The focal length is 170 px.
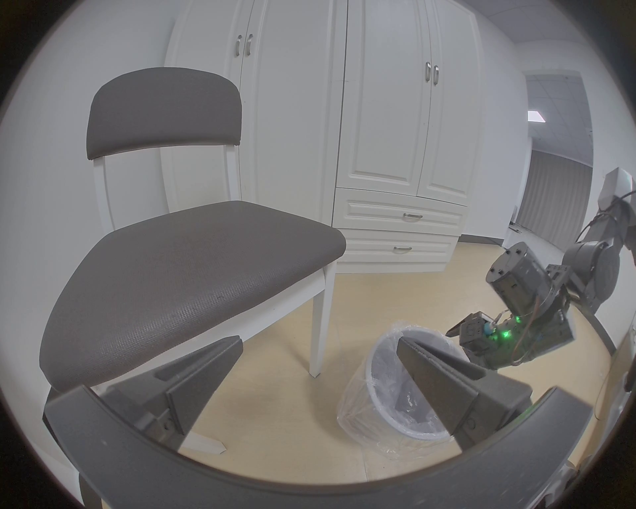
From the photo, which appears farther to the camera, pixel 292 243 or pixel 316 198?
pixel 316 198

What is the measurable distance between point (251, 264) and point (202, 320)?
2.64 inches

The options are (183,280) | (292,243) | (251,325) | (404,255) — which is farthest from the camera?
(404,255)

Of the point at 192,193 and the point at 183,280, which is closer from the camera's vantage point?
the point at 183,280

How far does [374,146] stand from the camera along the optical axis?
0.62 meters

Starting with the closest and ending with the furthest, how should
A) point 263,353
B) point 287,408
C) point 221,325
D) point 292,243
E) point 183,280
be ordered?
point 183,280 → point 221,325 → point 292,243 → point 287,408 → point 263,353

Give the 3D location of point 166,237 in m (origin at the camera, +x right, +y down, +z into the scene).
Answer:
(-0.218, -0.028, 0.199)

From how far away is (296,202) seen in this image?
71.4 cm

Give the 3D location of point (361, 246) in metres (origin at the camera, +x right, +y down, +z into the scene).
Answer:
(0.221, -0.049, 0.845)

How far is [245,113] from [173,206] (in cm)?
52.8

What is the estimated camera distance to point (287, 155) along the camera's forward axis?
61.5 centimetres

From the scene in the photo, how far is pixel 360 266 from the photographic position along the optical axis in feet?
3.01

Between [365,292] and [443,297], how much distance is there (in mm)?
435

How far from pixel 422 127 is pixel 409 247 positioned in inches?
23.32

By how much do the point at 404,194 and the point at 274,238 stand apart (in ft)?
2.38

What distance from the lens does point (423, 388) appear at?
0.06 m

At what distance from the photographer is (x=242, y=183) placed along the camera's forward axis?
652 mm

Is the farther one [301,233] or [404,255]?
[404,255]

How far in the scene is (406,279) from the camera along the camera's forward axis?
2.959ft

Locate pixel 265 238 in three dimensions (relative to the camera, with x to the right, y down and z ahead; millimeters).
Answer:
(-65, -22, 211)

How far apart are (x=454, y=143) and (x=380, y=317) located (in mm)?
895

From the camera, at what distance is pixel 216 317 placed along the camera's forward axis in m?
0.12

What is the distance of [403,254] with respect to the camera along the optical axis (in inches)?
34.74
